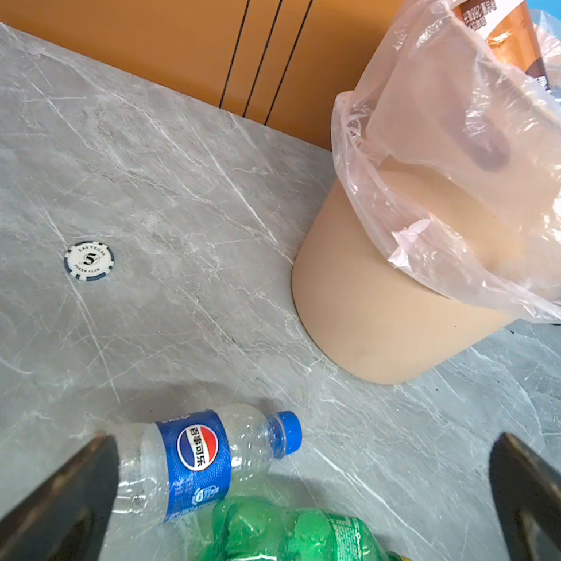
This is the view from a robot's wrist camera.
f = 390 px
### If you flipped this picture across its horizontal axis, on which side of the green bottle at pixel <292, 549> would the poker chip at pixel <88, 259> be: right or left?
left

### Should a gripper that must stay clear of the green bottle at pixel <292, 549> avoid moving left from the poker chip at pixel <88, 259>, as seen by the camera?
no

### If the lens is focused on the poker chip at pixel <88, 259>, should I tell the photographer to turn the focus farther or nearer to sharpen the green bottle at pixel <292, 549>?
nearer

